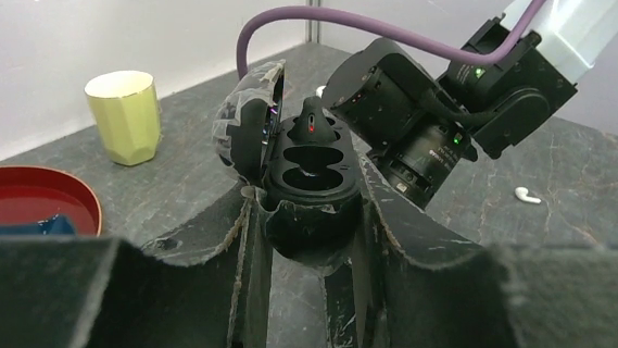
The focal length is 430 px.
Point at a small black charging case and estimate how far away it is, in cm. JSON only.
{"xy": [311, 164], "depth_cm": 12.5}
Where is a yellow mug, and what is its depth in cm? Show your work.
Pixel: (125, 114)
Endpoints: (115, 72), (142, 162)
Apparent size = √((142 − 115)² + (162 − 72)²) = 94 px
True size ≈ 12.7 cm
Distance = focal length × true size / apparent size = 430 × 12.7 / 94 = 58.1 cm
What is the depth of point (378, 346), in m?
0.030
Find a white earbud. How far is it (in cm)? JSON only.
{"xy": [526, 197], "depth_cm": 53.8}
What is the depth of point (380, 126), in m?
0.296
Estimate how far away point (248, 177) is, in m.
0.102
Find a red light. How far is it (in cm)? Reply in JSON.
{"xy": [311, 127], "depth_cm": 12.9}
